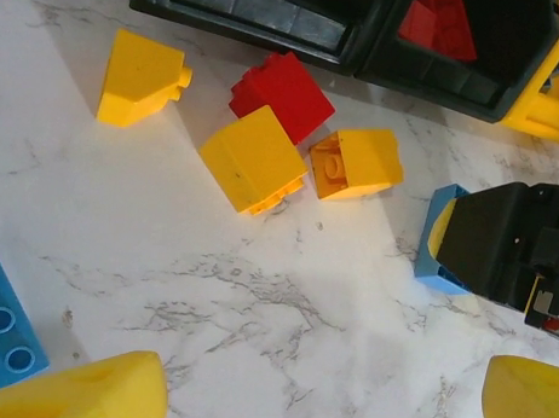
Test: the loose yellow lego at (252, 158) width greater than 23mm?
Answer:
yep
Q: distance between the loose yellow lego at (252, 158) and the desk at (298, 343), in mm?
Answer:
Somewhere around 101mm.
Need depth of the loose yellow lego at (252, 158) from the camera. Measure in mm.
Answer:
About 222mm.
